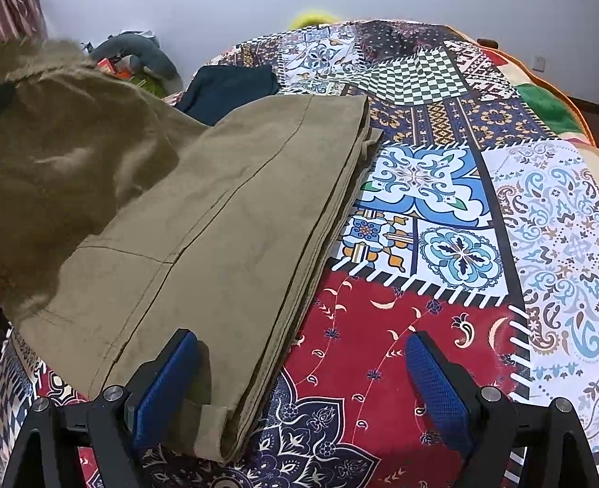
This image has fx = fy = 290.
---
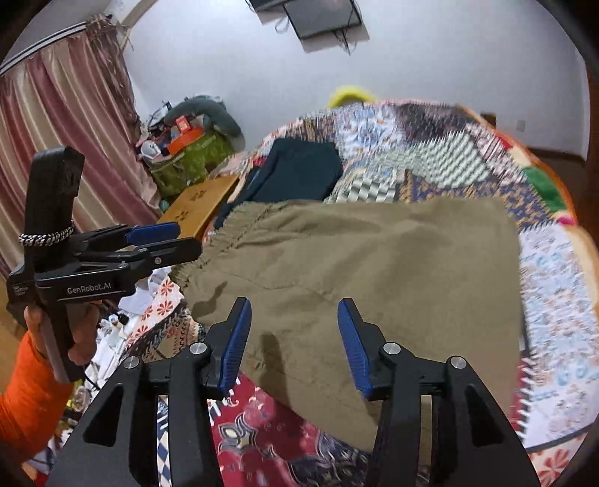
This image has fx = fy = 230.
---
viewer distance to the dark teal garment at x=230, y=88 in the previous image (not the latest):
501mm
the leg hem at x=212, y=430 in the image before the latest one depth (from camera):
87mm
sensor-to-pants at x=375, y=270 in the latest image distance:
190mm
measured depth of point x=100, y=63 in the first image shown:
1050mm
